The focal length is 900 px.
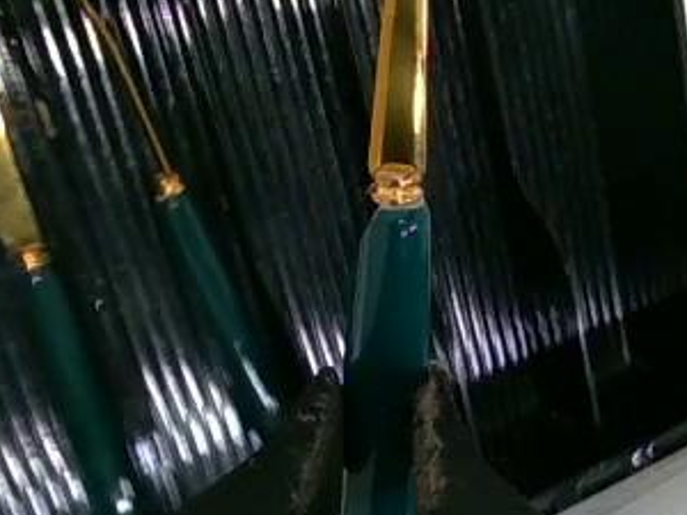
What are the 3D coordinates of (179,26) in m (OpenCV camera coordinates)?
(-0.042, -0.060, 0.238)

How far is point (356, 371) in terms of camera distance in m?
0.13

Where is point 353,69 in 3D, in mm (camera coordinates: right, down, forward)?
(3, -53, 258)

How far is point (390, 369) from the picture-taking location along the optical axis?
13.2 cm

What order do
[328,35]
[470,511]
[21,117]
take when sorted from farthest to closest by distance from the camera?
[328,35] > [21,117] > [470,511]

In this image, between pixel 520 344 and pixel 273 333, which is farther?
pixel 520 344

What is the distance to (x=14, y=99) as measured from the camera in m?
0.23

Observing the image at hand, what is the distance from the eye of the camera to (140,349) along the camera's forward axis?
247 millimetres

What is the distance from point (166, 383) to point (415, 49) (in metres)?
0.15

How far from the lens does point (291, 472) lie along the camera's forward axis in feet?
0.32

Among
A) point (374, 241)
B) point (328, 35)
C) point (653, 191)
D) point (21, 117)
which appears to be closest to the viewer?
point (374, 241)

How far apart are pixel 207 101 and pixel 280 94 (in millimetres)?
20

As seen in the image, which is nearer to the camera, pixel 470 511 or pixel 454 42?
pixel 470 511

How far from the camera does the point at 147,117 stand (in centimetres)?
23.7

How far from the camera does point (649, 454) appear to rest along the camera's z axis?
0.886 feet

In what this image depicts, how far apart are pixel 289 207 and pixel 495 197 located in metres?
0.07

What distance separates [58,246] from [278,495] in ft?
0.53

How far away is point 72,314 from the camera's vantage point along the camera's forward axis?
9.23 inches

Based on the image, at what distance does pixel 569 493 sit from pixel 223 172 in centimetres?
13.7

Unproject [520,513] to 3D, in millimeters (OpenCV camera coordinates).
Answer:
(17, 25, 86)

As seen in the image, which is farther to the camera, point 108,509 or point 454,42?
point 454,42

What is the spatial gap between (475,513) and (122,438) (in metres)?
0.18

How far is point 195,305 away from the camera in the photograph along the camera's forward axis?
0.811 feet
